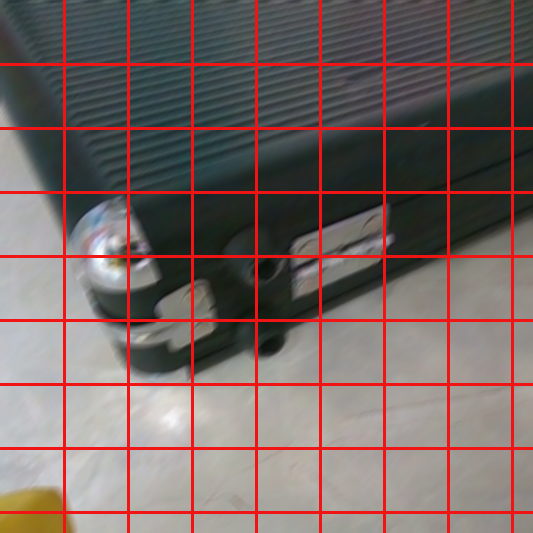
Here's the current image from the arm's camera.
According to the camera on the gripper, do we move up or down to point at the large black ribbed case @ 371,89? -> up
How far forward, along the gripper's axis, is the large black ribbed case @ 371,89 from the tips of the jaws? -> 10.8 centimeters
